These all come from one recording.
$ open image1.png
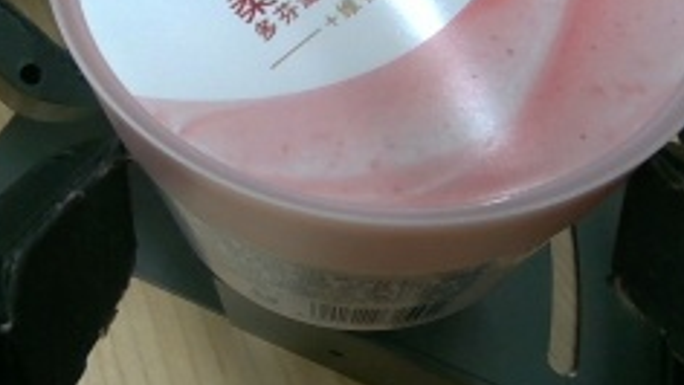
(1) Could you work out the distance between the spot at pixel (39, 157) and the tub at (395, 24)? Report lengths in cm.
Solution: 17
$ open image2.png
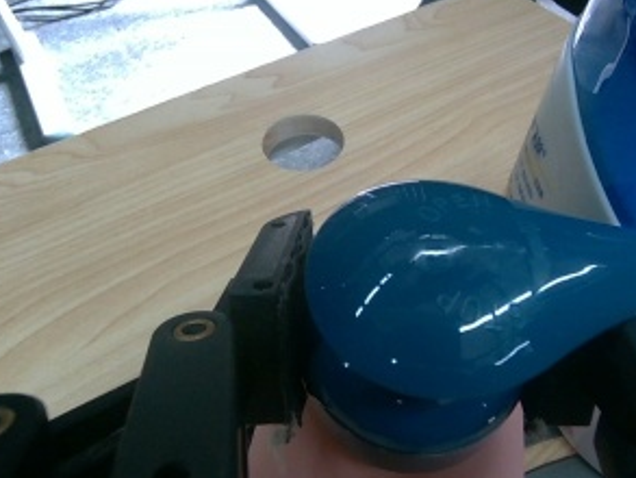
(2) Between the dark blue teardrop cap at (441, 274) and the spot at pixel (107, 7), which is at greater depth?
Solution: spot at pixel (107, 7)
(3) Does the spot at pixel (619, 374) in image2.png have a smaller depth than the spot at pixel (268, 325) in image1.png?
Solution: Yes
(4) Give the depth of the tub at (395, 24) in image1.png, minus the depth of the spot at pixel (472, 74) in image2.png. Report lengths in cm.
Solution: -25
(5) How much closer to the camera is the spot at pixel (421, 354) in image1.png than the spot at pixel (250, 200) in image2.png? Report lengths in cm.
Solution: 12
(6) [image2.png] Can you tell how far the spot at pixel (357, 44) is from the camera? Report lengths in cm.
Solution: 35
